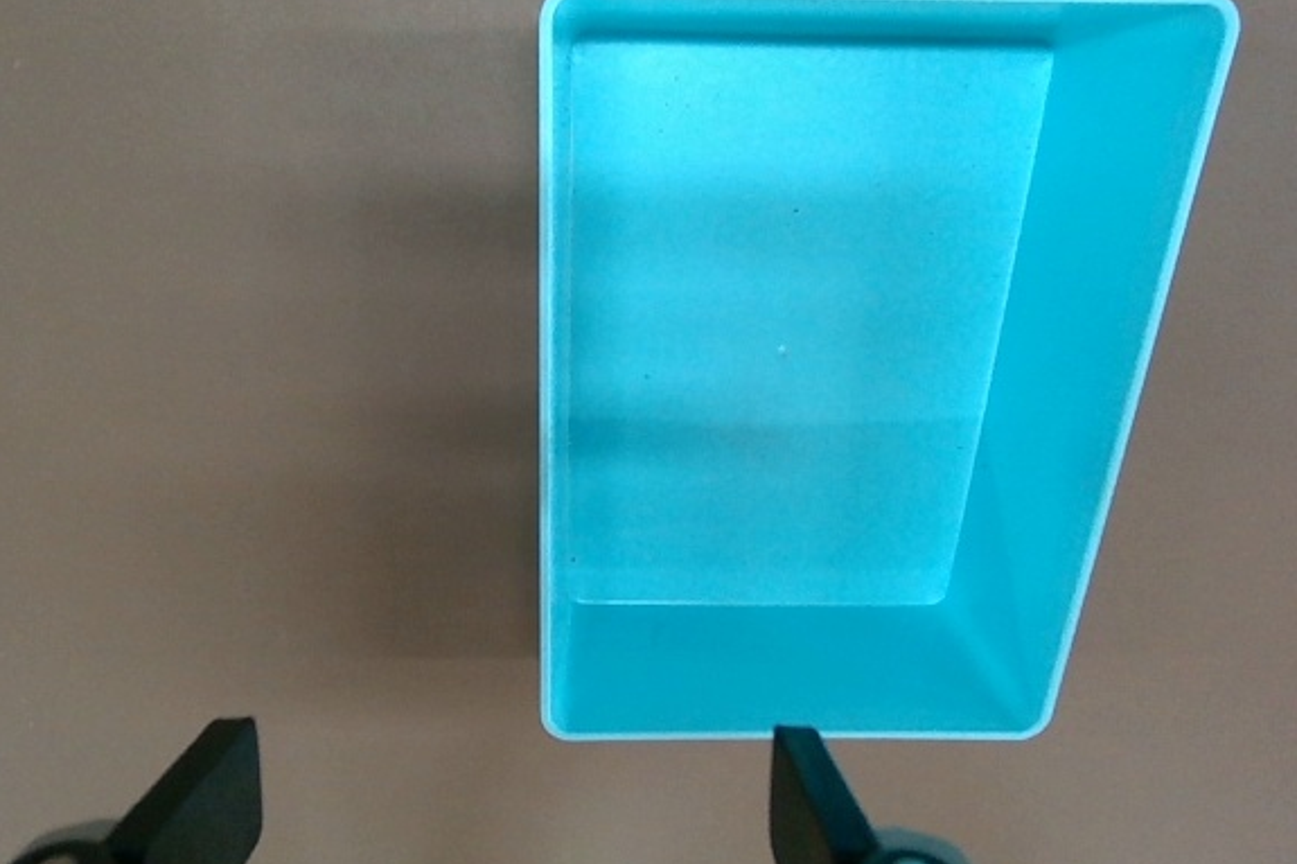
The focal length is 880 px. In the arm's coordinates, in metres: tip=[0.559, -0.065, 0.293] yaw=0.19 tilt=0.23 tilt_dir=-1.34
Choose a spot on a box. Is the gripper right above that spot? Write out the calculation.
Box: pixel (1027, 664)
Where the gripper would land: (542, 411)
Gap right in the picture: about 0.231 m
Gap up in the picture: about -0.140 m
Picture right, in the arm's axes = (cos(yaw), sin(yaw)) = (cos(0.19), sin(0.19)) = (0.982, 0.189)
Picture up, in the arm's axes = (-sin(yaw), cos(yaw)) = (-0.189, 0.982)
Move = gap right * picture right + gap up * picture up = 0.231 * (0.982, 0.189) + (-0.140) * (-0.189, 0.982) = (0.253, -0.094) m
Goal = tip + move = (0.559, -0.065) + (0.253, -0.094) = (0.812, -0.159) m
Distance to move = sqrt(0.253^2 + (-0.094)^2) = 0.270 m
Lined up (within 0.02 m)? 0.270 >= 0.02, so no
